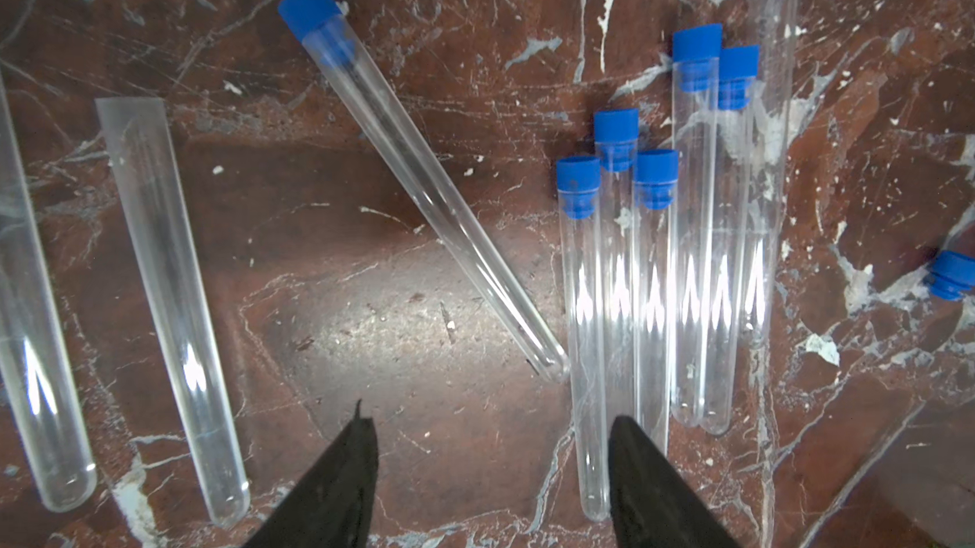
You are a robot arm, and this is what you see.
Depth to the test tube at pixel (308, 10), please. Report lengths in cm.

Estimated at 11.3 centimetres.

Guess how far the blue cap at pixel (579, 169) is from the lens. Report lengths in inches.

Estimated at 5.4 inches.

